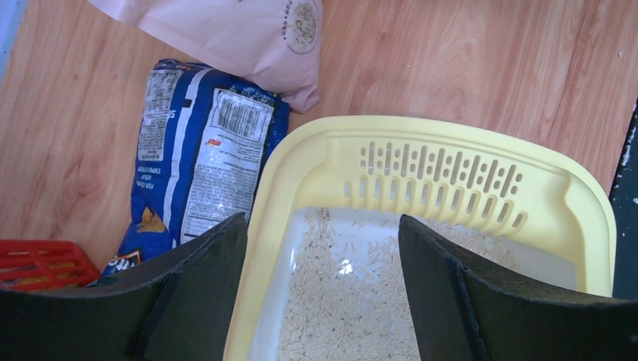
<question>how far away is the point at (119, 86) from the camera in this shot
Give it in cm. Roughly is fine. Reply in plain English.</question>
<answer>The camera is separated from the point at (119, 86) by 39 centimeters.</answer>
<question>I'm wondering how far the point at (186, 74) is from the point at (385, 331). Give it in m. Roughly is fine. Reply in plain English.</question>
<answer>The distance of the point at (385, 331) from the point at (186, 74) is about 0.33 meters.</answer>
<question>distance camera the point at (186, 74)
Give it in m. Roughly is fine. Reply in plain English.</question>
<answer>The point at (186, 74) lies at roughly 0.33 meters from the camera.</answer>
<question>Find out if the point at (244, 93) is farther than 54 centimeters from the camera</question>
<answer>No</answer>
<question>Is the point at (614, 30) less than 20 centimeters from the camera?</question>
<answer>No</answer>
